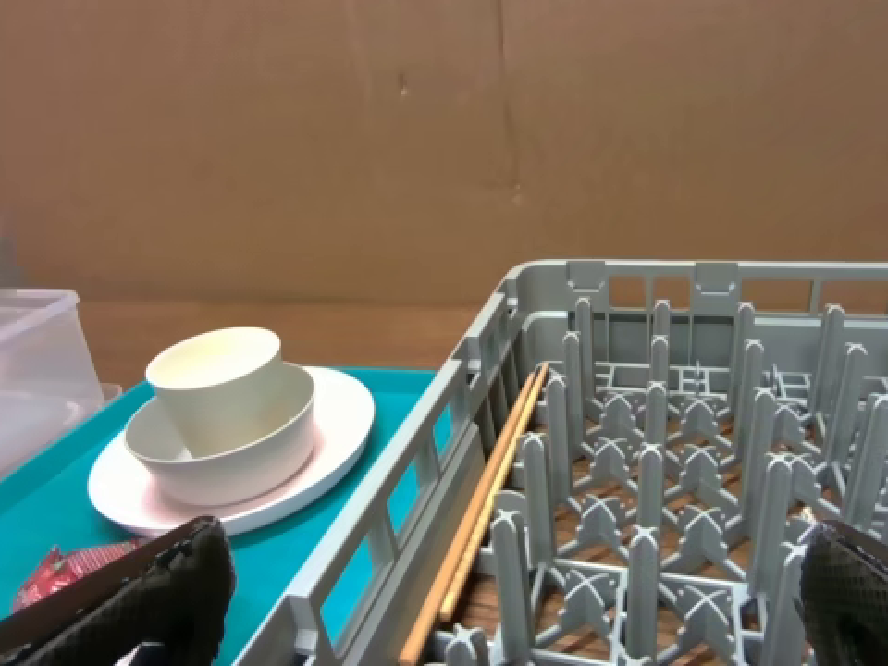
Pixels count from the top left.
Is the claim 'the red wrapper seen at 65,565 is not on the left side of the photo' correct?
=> no
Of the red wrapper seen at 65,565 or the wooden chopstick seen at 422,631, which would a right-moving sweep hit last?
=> the wooden chopstick
